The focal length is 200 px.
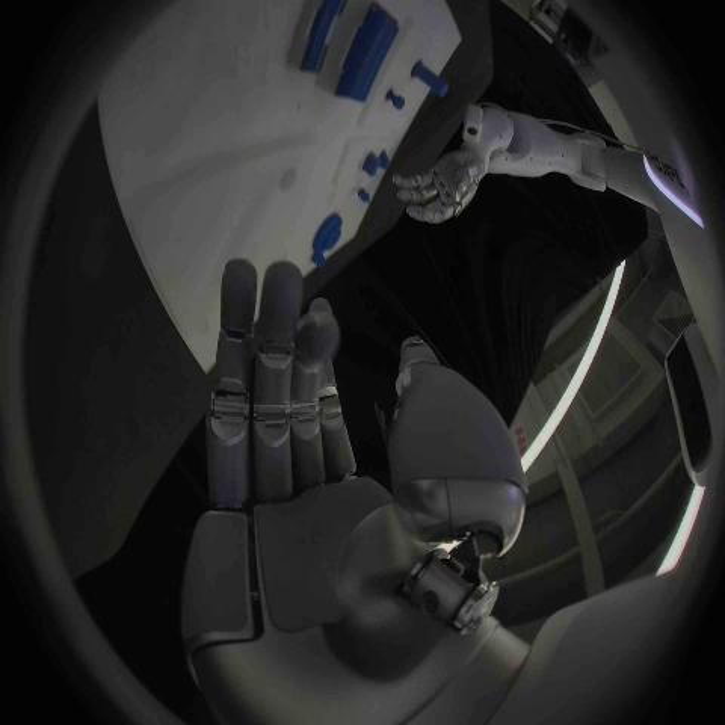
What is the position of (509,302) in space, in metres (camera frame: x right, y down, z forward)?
(0.842, -0.260, 0.922)

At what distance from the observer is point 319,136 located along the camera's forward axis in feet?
0.447

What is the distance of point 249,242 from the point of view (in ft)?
0.528

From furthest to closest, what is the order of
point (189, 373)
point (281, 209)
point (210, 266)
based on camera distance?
point (189, 373) > point (281, 209) > point (210, 266)

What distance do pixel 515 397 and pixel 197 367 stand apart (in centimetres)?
162.7

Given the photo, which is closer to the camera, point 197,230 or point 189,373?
point 197,230

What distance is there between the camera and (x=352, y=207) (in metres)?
0.329

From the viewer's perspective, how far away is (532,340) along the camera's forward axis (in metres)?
1.015

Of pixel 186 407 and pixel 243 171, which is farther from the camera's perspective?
pixel 186 407

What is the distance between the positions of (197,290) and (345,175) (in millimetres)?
212

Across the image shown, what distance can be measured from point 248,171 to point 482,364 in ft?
4.132

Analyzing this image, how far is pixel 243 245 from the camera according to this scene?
0.156m

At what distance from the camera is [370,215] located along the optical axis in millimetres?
430

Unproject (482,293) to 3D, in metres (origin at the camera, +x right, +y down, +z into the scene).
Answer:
(0.649, -0.281, 0.916)

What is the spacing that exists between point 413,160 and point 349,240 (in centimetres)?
22.0

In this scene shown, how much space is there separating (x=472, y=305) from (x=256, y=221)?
1069mm

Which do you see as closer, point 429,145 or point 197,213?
point 197,213

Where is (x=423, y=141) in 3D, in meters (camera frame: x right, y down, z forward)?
(0.144, -0.383, 0.330)

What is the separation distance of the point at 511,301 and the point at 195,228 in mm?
1280

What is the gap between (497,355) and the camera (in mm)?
1045

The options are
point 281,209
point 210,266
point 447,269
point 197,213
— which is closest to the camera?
point 197,213

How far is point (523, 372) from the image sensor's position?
1.082 metres

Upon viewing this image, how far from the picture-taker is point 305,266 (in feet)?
1.096
